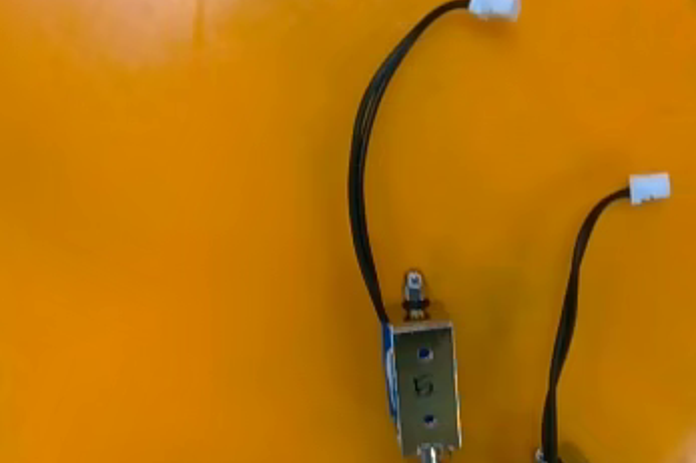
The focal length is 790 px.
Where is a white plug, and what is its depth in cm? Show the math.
Pixel: (484, 1)
Edge pixels: (470, 0), (520, 4)
Apparent size = √((520 - 470)² + (4 - 0)²) = 50 px
True size ≈ 1.0 cm
Depth = focal length · true size / apparent size = 790 · 1.0 / 50 = 15.8 cm
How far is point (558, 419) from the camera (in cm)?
19.0
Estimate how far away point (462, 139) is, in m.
0.168
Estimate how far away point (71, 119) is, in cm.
16.1
